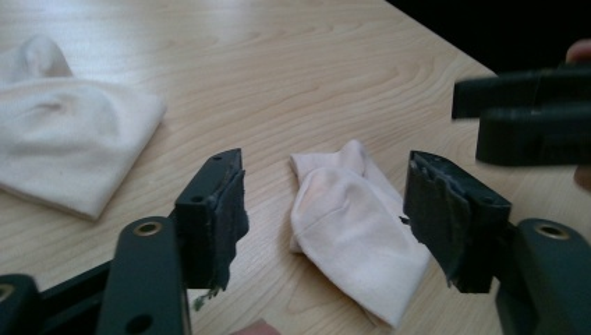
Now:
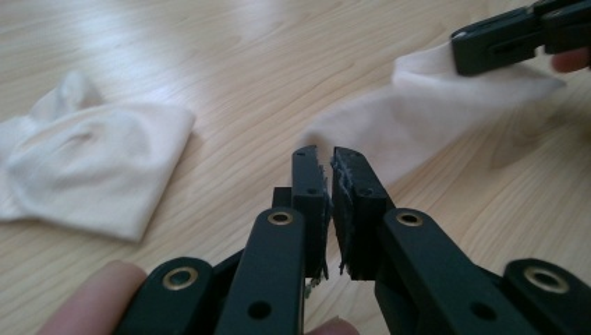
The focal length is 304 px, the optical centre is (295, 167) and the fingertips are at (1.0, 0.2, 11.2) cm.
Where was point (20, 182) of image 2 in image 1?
out of view
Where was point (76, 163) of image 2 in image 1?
[41, 131]
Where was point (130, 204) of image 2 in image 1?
[93, 181]
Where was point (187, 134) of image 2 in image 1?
[157, 123]
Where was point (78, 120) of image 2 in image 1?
[45, 88]
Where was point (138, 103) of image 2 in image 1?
[110, 83]
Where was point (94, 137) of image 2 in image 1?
[63, 109]
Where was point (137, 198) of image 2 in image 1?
[100, 177]
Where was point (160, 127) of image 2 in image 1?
[132, 111]
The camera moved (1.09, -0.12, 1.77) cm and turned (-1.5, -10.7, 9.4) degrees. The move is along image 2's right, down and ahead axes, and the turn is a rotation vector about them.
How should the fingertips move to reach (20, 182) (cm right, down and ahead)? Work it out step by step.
In image 1: out of view, so can't triangulate
Depth by eye ≈ 13.7 cm
Right of the camera ≈ -12.6 cm
Down from the camera ≈ 0.7 cm
Offset = (right, down, depth) − fingertips = (-12.6, 0.7, 13.7) − (1.0, 0.2, 11.2) = (-13.6, 0.5, 2.5) cm
Between the fingers? no
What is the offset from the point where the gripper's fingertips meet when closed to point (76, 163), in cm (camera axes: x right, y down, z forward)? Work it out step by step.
In image 1: (41, 131)
Lens distortion: small
Corrected for the turn = (41, 131) rotated by (1.5, 10.7, -9.4) degrees = (122, 160)
Shift in x = 122 − 76 = 46 px
Pixels from centre = 122 − 295 = -173 px
Depth = (focal length × move right − pixels from centre × move ahead) ÷ shift = (304 × 1.09 − (-173) × 1.77) ÷ 46 = (331.36 − (-306.21)) ÷ 46 = 637.57 ÷ 46 = 13.9 cm
Right of the camera ≈ -10.2 cm
Down from the camera ≈ -0.2 cm
Offset = (right, down, depth) − fingertips = (-10.2, -0.2, 13.9) − (1.0, 0.2, 11.2) = (-11.2, -0.4, 2.7) cm
Between the fingers? no
